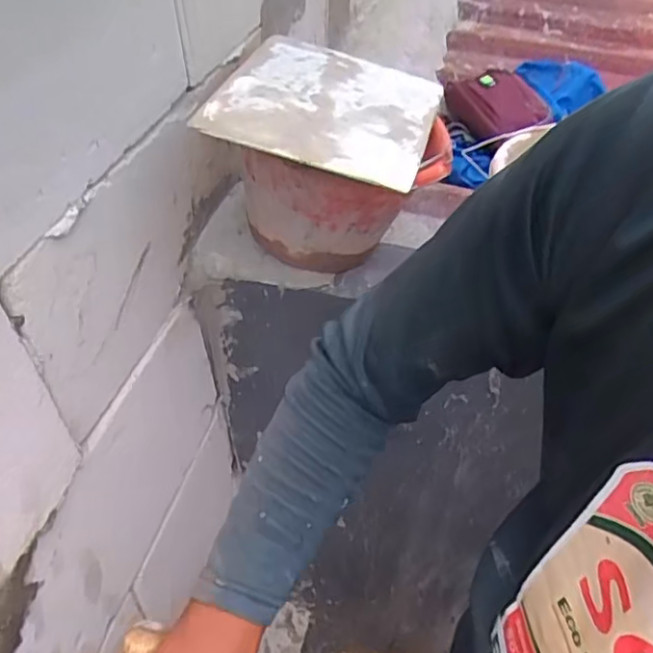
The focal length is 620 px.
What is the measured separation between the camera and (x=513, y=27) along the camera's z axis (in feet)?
4.849

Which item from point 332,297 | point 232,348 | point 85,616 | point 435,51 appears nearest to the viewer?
point 85,616

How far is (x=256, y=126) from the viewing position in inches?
19.46

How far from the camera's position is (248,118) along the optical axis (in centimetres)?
50.3

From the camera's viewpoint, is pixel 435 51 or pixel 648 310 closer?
pixel 648 310

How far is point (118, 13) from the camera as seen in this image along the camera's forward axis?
446mm

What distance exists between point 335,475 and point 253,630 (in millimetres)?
108

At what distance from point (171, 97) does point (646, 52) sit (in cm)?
133.3

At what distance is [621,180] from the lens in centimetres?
25.4

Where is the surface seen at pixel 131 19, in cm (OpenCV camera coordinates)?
(-14.7, -23.1, 46.5)

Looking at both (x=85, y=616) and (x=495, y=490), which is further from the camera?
(x=495, y=490)

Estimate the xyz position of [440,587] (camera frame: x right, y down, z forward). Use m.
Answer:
(0.202, 0.463, 1.104)

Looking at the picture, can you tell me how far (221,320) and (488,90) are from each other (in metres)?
0.532

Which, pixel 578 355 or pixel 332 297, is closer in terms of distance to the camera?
pixel 578 355

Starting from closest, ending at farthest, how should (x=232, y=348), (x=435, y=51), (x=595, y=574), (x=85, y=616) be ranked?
1. (x=595, y=574)
2. (x=85, y=616)
3. (x=232, y=348)
4. (x=435, y=51)

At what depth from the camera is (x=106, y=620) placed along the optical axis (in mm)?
623

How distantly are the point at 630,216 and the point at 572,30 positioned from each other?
1500 millimetres

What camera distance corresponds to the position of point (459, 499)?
909 mm

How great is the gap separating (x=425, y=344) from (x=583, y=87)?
2.640ft

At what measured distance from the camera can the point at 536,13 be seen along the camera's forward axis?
151.1 centimetres

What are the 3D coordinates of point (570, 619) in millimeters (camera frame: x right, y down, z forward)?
(115, 138, 293)

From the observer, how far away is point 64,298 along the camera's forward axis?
483mm
